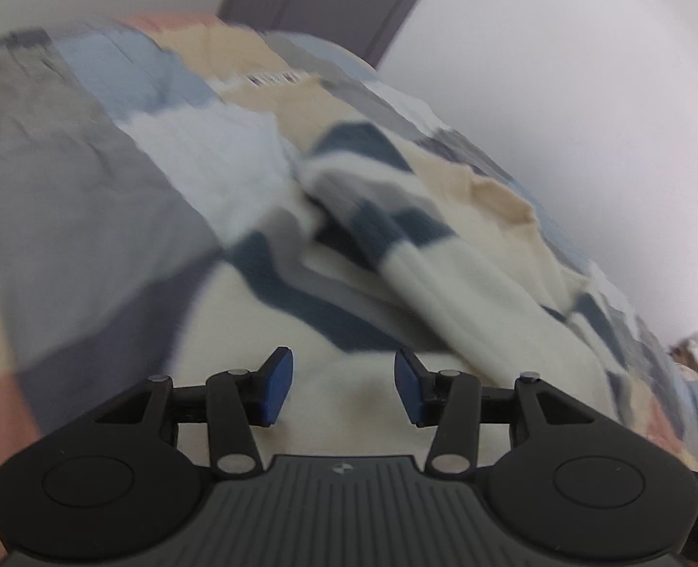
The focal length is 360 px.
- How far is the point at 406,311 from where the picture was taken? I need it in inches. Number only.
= 10.3
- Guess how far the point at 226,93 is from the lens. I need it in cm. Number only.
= 39.0
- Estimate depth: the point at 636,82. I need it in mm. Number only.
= 788
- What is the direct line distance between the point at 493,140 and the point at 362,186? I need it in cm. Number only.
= 109.9
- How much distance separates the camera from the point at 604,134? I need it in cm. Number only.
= 93.7
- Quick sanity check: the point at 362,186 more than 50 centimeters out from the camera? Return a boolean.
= false
